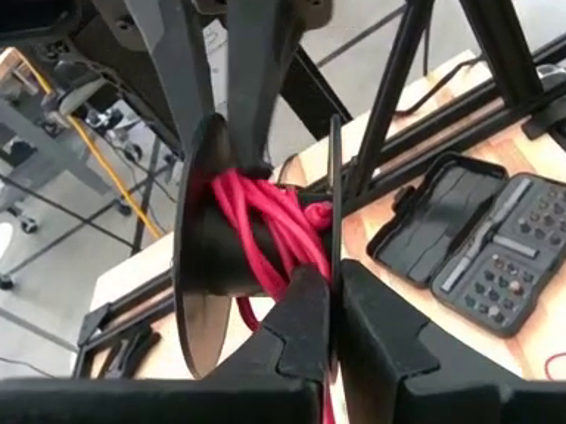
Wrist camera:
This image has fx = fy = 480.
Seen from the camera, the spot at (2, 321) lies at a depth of 3.1 meters.
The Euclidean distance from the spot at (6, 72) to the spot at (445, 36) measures 2.2 meters.
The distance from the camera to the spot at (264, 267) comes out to 0.1 meters.
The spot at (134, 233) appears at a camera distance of 2.7 meters.
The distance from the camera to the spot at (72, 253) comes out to 3.1 meters.
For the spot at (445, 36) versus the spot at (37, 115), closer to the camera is the spot at (445, 36).
